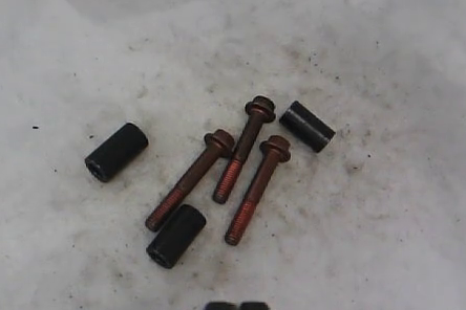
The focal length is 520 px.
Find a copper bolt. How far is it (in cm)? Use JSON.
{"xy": [219, 142], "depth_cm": 30.8}
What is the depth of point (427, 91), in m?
0.384
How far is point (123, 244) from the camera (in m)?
0.287
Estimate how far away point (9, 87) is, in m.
0.298
